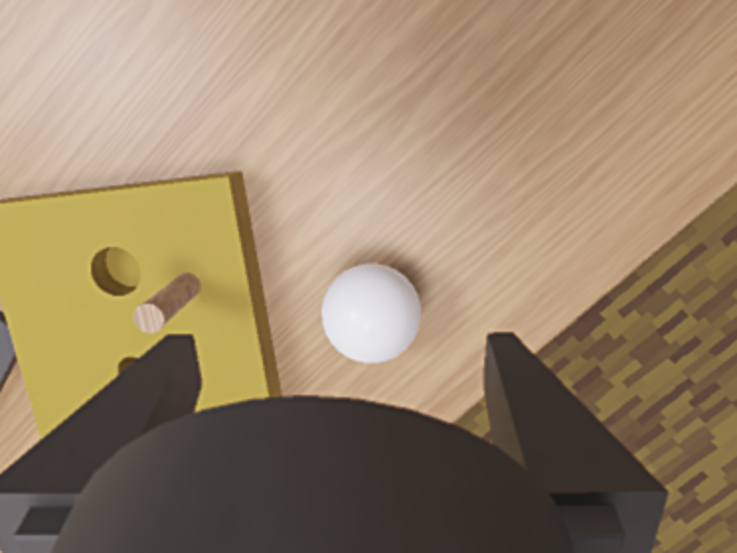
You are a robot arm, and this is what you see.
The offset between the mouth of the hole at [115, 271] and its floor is 1.9 cm.
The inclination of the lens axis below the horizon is 72 degrees.
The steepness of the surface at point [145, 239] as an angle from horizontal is 0 degrees.
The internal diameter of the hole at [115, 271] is 3.1 cm.
